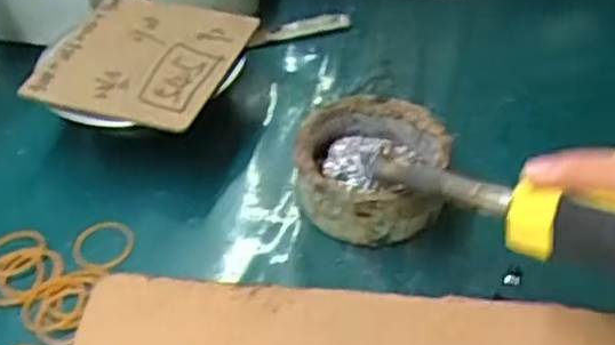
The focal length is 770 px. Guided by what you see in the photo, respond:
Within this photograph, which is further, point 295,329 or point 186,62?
point 186,62

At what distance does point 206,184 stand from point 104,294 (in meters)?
0.102

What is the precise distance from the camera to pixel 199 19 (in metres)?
0.526

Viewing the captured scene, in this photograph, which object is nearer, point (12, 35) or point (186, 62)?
point (186, 62)

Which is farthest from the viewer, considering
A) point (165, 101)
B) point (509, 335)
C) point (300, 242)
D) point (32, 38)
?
point (32, 38)

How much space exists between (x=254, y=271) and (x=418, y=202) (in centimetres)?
9.5

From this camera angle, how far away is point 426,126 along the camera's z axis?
0.443 metres

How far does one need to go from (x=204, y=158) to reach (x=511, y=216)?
8.23 inches

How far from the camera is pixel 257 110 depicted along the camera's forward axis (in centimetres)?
54.9

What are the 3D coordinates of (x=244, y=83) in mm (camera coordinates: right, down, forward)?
(-45, -62, 544)

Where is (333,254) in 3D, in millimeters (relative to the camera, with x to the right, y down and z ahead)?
(14, 44, 418)

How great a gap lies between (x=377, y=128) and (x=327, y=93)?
0.095 metres

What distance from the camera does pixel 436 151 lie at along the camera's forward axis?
0.431 meters

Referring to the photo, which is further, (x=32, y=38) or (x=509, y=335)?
(x=32, y=38)

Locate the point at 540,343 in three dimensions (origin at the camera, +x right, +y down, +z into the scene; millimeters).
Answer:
(104, 76, 344)

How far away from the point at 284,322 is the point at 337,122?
0.148m

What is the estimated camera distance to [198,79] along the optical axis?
0.469 meters

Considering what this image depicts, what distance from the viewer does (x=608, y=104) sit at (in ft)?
2.017

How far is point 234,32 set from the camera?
0.506 meters

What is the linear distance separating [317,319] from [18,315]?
0.156 metres

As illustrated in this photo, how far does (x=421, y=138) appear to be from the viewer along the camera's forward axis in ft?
1.489

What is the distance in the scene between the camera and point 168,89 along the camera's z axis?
18.46 inches

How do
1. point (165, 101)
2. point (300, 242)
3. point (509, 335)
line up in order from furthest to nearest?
point (165, 101) > point (300, 242) > point (509, 335)
